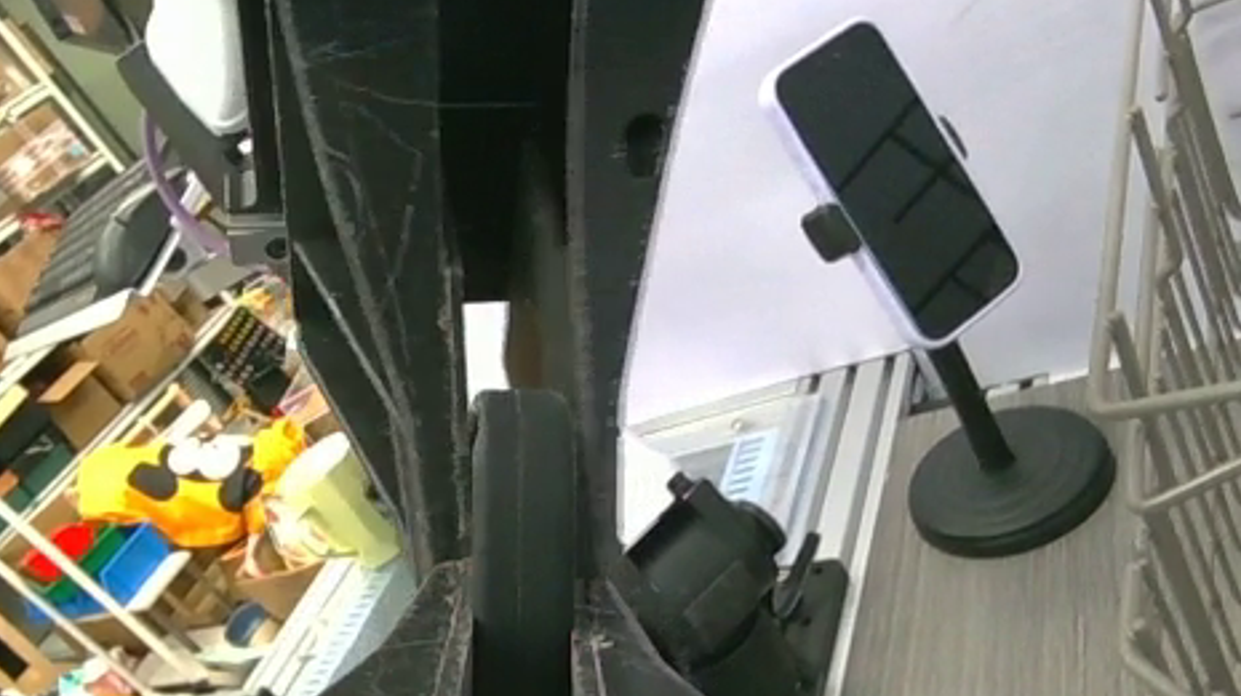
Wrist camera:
Tip to tip, the white-edged phone measures about 149 mm.
Checking the phone stand against the white-edged phone, the farther from the camera turns out to be the phone stand.
The real-world distance between the phone stand seen at (1007,484) and the white-edged phone seen at (866,137) is approximately 218 mm.
